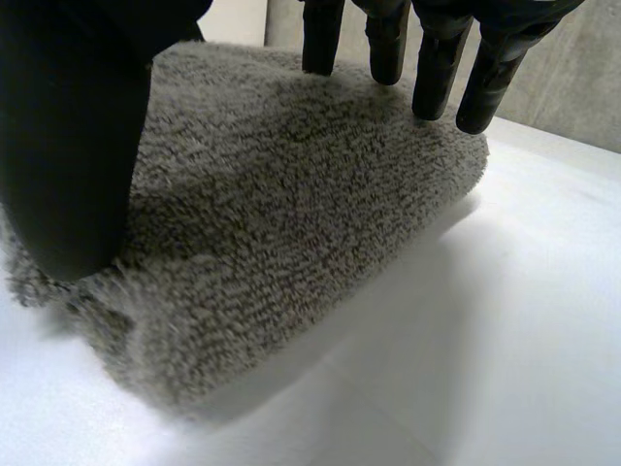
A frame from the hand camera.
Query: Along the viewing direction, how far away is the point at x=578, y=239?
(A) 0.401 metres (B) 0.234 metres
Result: B
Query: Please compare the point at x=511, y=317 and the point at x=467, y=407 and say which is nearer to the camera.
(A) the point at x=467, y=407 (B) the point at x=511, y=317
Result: A
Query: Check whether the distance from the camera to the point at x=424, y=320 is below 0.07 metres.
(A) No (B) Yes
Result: A
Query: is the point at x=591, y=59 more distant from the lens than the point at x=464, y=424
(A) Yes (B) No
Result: A
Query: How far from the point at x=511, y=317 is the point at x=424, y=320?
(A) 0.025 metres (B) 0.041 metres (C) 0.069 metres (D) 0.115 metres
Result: B
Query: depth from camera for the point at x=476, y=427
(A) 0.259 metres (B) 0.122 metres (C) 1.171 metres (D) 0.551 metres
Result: B
